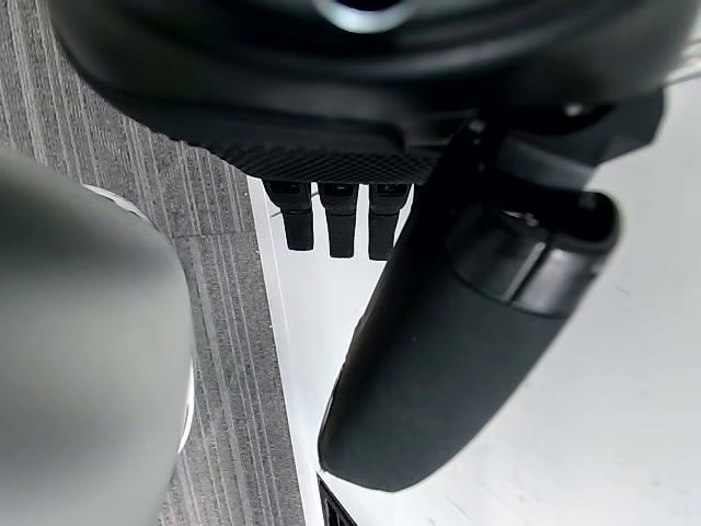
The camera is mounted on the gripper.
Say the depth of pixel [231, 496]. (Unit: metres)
0.606 metres
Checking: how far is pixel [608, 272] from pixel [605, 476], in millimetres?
108 millimetres
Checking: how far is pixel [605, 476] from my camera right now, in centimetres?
16.9 centimetres
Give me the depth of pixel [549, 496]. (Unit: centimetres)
19.8 centimetres
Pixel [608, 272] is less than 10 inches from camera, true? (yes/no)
yes
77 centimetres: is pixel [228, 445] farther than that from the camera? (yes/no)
no
